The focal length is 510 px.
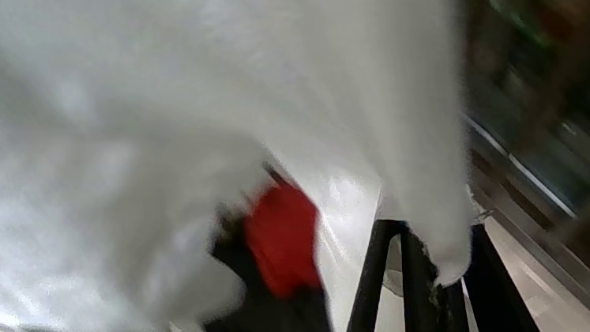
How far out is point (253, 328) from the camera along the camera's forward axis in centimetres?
75.3

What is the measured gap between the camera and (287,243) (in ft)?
2.471

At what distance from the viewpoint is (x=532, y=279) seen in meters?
0.745

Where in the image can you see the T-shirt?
(110, 80)

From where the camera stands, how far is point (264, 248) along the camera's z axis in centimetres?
76.0
